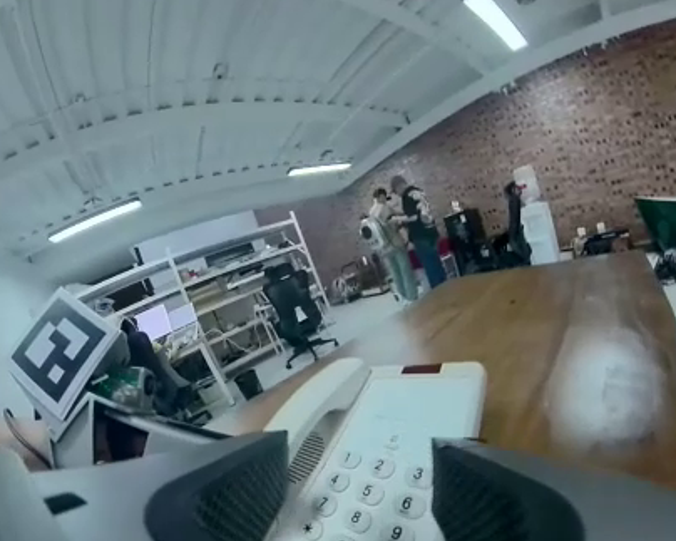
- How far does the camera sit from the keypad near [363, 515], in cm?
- 10.7cm
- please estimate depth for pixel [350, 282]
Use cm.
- 549.1cm
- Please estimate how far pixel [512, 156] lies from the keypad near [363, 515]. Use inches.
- 145.5in
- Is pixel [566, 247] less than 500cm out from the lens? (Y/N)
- Y
